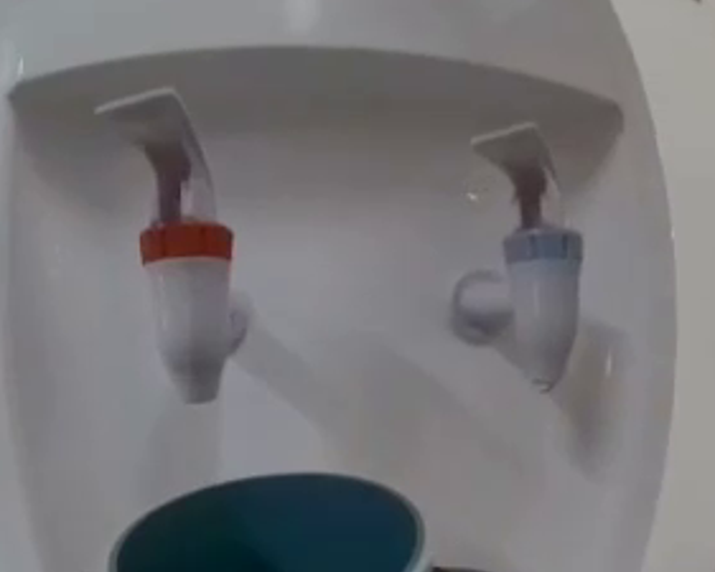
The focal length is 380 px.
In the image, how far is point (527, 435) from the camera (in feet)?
0.562

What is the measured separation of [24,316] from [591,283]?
24.7 cm

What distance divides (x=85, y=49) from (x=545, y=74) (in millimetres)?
188

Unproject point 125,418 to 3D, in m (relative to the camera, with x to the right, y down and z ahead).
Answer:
(-0.092, 0.051, 0.128)

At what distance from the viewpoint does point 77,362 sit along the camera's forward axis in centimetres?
12.3

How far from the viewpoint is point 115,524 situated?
0.118 m

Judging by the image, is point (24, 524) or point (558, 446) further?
point (558, 446)

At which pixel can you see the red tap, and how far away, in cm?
(189,311), 9.6 cm

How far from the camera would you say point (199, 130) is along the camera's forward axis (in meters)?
0.143

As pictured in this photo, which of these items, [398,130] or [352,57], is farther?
[398,130]

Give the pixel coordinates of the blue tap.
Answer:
[538,293]

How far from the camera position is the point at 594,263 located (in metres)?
0.179

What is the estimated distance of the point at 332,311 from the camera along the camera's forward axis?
0.513 ft

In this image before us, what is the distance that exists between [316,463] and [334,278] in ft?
0.255

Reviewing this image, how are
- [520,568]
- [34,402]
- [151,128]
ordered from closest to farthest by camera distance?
[151,128]
[34,402]
[520,568]

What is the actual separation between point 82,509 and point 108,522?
1.3 cm

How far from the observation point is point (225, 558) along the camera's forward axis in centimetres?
8.4

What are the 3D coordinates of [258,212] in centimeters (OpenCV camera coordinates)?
(-3.9, -3.1, 15.4)

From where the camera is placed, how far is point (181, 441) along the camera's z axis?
0.438 ft
